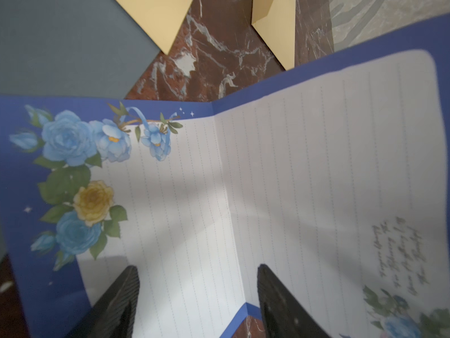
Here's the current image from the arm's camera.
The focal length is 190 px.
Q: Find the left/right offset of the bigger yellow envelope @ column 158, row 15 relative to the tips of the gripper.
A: 2.5 cm to the left
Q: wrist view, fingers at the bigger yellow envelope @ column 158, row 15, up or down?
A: up
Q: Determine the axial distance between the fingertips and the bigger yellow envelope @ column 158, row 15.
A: about 8.5 cm
